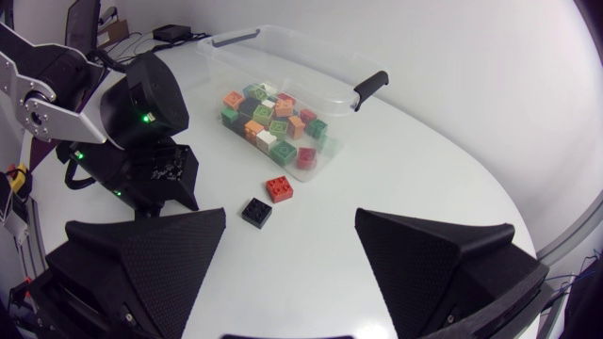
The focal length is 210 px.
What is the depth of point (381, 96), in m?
0.596
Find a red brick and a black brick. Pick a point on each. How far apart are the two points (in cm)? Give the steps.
Red brick: at (278, 189), depth ≈ 31.5 cm
Black brick: at (256, 212), depth ≈ 28.9 cm
Offset in the image plane ≈ 4.1 cm
Depth offset = 31.5 - 28.9 = 2.6 cm
Straight-line distance = sqrt(offset in the image plane^2 + depth offset^2) = sqrt(4.1^2 + 2.6^2) = 4.9 cm
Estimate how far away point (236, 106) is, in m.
0.350
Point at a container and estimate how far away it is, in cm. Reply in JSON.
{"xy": [282, 42], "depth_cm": 40.2}
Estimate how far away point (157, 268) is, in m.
0.047
